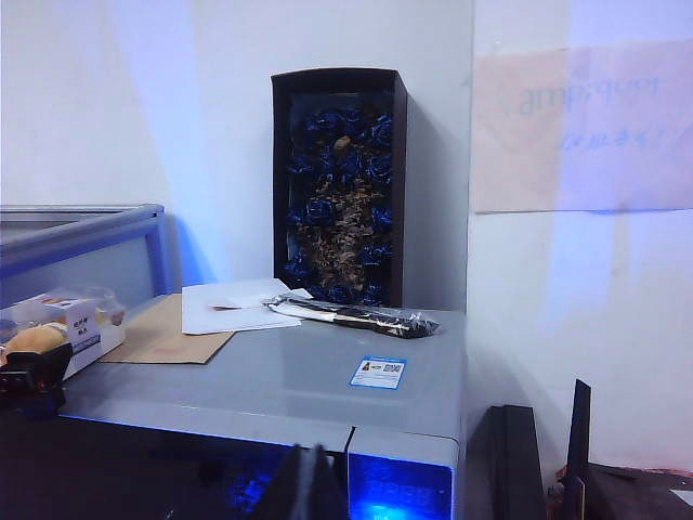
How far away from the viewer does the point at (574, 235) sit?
69.6 centimeters.
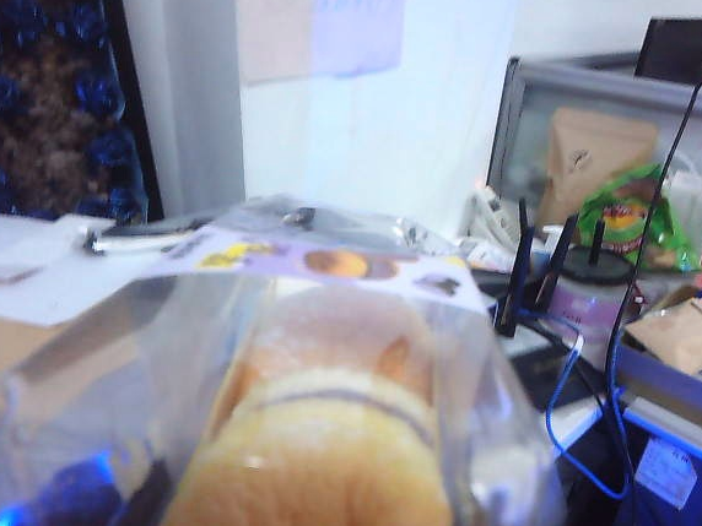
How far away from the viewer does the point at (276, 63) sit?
74.3 centimeters.
